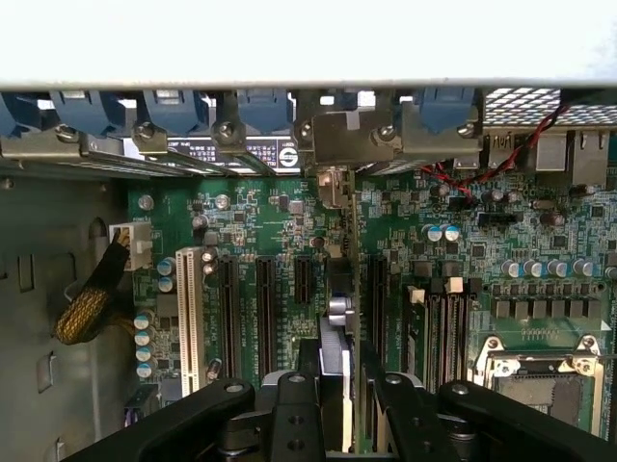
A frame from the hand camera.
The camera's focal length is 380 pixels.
Input: the surface at (461, 35) vs the blue slot clips at (259, 105), which is further away
Output: The blue slot clips at (259, 105)
Input: Can you estimate how far the blue slot clips at (259, 105) is from the surface at (222, 445)?
Output: 8.1 centimetres
Input: How far does the surface at (91, 346) sit from the surface at (32, 96)?
Output: 13.7 centimetres
Input: Along the camera's optical axis, how much farther is the surface at (91, 346) than the surface at (222, 445)?
Output: 9.2 centimetres
Input: Give the depth of the surface at (418, 64) relative to the camera.
Output: 5.4 centimetres
Input: Depth of the surface at (388, 309) from the viewer?
Output: 21.3 centimetres
Input: Relative to the camera, is the surface at (32, 96) farther off than the surface at (119, 192)? (Y/N)
Output: N
Input: distance between the surface at (418, 64) and the surface at (119, 192)?
Output: 19.9 centimetres
